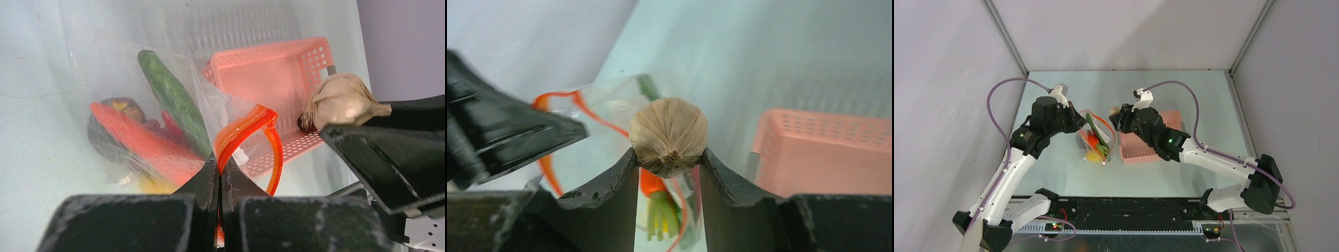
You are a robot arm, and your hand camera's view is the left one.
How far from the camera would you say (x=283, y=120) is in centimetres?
51.1

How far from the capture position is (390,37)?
699 mm

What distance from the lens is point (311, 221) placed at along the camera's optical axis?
3.2cm

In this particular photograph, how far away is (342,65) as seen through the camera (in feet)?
2.10

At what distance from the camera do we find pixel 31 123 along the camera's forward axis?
29.4cm

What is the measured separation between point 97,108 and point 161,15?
195 millimetres

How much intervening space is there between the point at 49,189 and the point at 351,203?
0.37 metres

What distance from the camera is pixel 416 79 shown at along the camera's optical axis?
2.171 feet

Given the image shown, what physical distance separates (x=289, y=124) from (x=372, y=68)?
1.527ft

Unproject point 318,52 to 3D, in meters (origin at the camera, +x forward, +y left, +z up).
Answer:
(0.499, -0.209, 0.163)

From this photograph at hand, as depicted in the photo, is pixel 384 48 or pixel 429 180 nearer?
pixel 429 180

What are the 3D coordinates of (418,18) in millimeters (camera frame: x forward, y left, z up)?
(637, -552, 308)

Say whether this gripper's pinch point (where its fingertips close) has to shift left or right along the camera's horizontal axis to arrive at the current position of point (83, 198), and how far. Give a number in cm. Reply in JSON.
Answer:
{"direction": "left", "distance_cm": 2.0}

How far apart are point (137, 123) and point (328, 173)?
48.0 centimetres

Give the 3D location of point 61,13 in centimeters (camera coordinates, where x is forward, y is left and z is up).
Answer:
(31.9, 23.3, 16.1)

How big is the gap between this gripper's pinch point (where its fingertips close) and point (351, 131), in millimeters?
99

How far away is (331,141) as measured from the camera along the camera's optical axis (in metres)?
0.18

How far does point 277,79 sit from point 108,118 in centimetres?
35.3

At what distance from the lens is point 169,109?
0.36 metres

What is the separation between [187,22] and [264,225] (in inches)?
17.38

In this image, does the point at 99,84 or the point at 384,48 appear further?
the point at 384,48

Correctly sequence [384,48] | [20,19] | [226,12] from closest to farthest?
1. [20,19]
2. [226,12]
3. [384,48]

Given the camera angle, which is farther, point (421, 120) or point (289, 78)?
point (289, 78)

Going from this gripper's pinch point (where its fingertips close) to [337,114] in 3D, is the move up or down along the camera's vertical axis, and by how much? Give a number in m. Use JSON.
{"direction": "up", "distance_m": 0.028}

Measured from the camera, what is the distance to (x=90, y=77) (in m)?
0.33

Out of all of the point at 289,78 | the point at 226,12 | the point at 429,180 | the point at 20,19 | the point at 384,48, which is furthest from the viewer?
the point at 384,48

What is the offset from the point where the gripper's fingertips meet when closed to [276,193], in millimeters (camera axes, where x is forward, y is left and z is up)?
(336, -114, -125)
